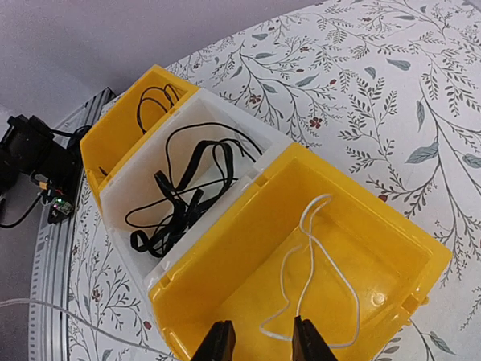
> How far are the gripper fingertips from the yellow bin at (115, 138)?
(A) 0.31 m (B) 0.53 m (C) 0.90 m (D) 0.19 m
A
> Horizontal alignment with the white bin at (133, 188) requires moving which way, left or right?
(A) left (B) right
A
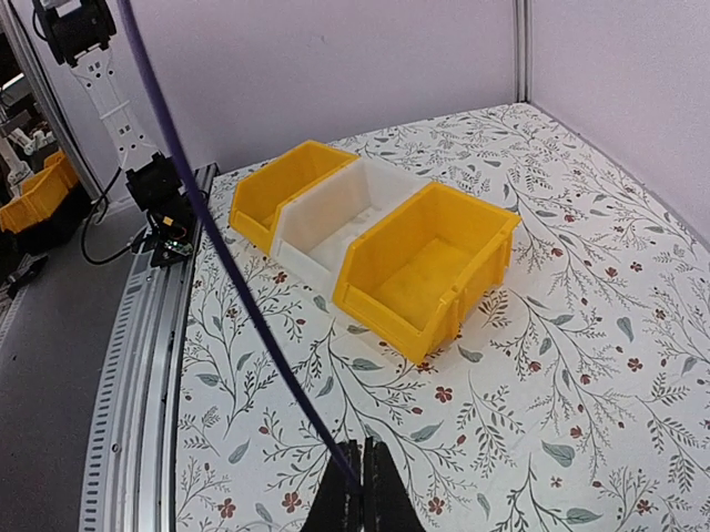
> How far are the gripper fingertips from the white bin at (322, 222)?
(A) 0.71 m (B) 0.14 m (C) 0.42 m (D) 0.25 m
C
> Horizontal alignment with the yellow bin at (415, 274) requires moving which way, left or right?
(A) right (B) left
A
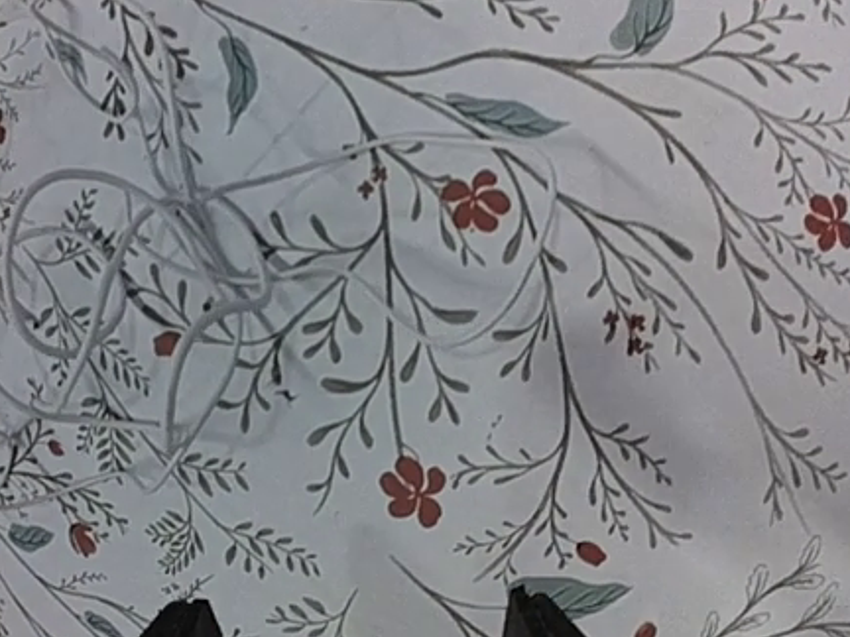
> How far are the gripper fingertips from the table cover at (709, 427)?
(A) 0.06 m (B) 0.10 m (C) 0.18 m (D) 0.32 m
B
